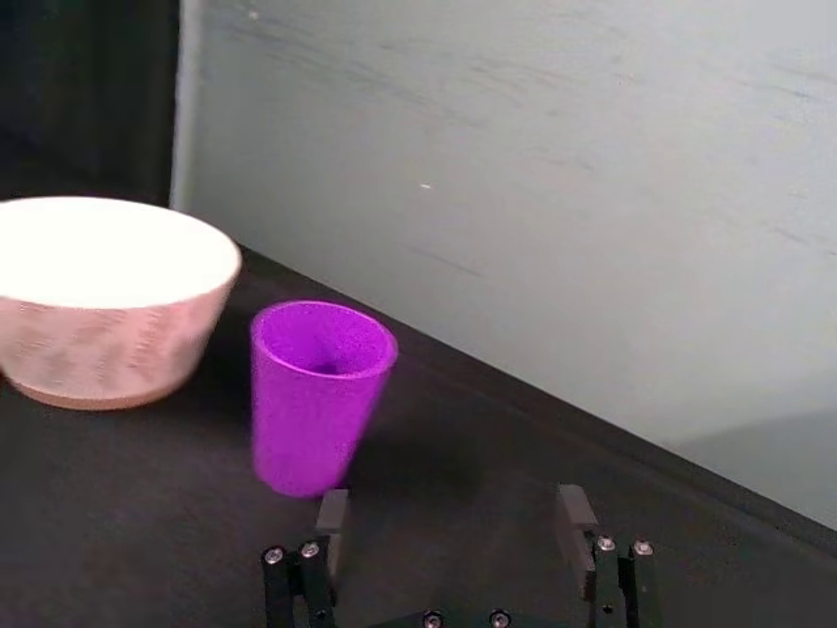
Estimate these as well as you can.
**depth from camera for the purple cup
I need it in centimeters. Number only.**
28.2

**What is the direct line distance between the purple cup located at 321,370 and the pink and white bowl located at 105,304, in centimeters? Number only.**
16.1

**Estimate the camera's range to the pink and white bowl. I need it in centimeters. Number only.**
33.1

